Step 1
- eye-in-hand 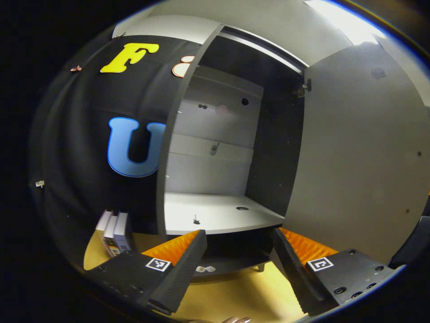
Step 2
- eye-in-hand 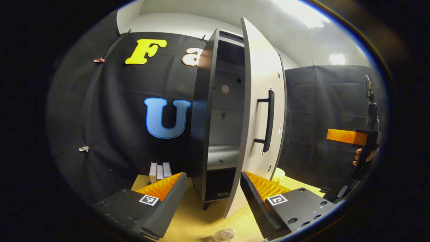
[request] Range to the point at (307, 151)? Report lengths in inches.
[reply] 36.4 inches.
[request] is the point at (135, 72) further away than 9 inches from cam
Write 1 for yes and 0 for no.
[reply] 1
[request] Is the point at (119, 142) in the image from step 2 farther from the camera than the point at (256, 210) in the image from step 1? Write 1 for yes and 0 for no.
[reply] 1
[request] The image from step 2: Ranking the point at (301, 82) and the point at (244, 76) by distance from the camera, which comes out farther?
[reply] The point at (301, 82).
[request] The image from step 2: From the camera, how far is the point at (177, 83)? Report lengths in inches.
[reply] 28.8 inches.
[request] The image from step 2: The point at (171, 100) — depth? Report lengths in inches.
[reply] 28.2 inches.
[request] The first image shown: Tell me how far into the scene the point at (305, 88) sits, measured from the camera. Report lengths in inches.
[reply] 13.6 inches.
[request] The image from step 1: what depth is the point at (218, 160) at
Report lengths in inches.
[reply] 23.3 inches.
